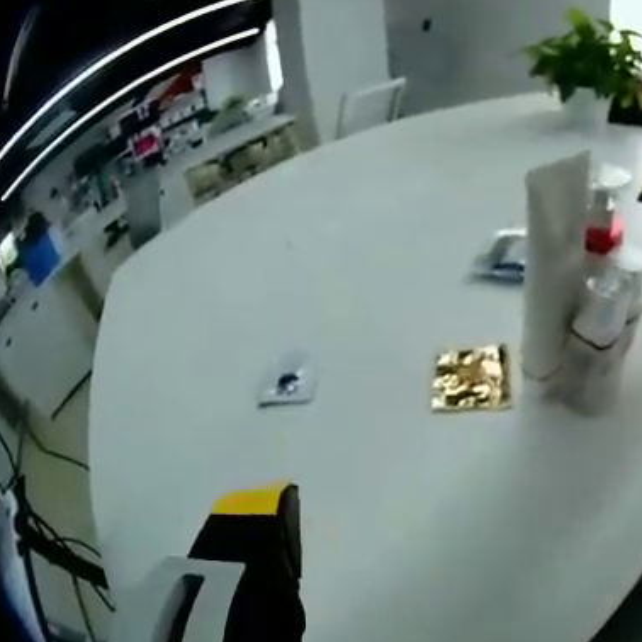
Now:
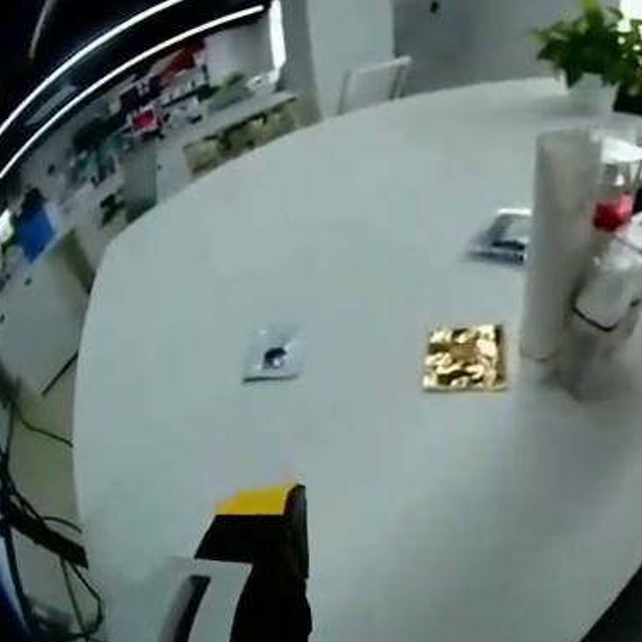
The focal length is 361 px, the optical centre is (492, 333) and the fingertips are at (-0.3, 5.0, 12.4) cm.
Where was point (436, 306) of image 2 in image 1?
[440, 329]
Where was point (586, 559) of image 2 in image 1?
[590, 569]
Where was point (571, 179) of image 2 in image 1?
[561, 206]
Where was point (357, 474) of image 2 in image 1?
[368, 493]
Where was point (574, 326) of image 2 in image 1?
[572, 346]
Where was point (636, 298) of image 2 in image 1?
[630, 316]
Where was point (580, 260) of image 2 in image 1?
[574, 283]
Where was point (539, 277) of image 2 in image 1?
[536, 301]
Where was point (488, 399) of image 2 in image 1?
[494, 418]
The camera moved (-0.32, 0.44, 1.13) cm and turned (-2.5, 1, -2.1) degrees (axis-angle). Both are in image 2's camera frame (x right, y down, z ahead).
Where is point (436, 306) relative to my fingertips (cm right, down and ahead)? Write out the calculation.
Same point in image 1: (440, 329)
Lens distortion: small
Without the rotation = (440, 329) rotated by (2.5, -1, 2.1) degrees = (434, 311)
Disparity in y = 311 - 306 = 5 px, too small to triangulate
Depth by eye ≈ 32.4 cm
Right of the camera = (x - centre x) × depth / focal length = (436 - 492) × 32.4 / 361 = -5.0 cm
Down from the camera = (y - centre y) × depth / focal length = (306 - 333) × 32.4 / 361 = -2.4 cm
Offset = (right, down, depth) - fingertips = (-5.0, -2.4, 32.4) - (-0.3, 5.0, 12.4) = (-4.7, -7.4, 20.0) cm
Would closing now pinch that exact spot? no
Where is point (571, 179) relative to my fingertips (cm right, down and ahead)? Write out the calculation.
Same point in image 1: (561, 206)
Lens distortion: too large to triangulate
Depth by eye ≈ 15.6 cm
Right of the camera ≈ 3.7 cm
Down from the camera ≈ -7.3 cm
Offset = (right, down, depth) - fingertips = (3.7, -7.3, 15.6) - (-0.3, 5.0, 12.4) = (4.0, -12.3, 3.2) cm
Would closing now pinch that exact spot? no
